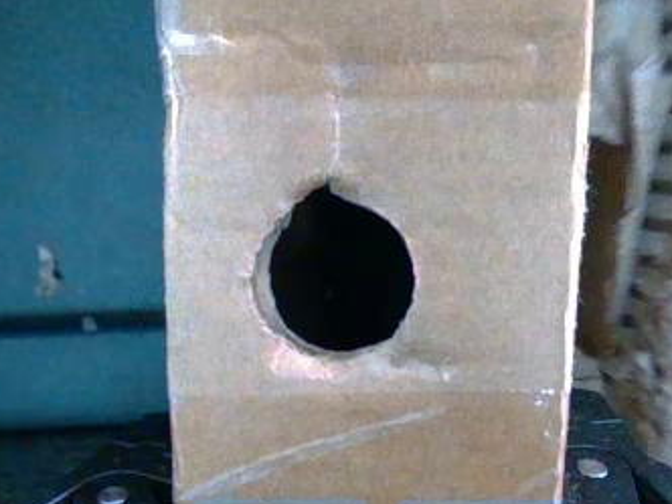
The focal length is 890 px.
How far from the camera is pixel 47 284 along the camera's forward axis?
1.113 ft

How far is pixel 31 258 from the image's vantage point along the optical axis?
1.119ft

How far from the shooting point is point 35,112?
33.2cm

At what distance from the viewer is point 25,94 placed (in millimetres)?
331

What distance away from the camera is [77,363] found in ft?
1.122

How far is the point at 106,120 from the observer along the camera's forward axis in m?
0.333

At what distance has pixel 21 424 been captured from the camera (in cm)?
34.4

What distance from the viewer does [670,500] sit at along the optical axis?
108 mm
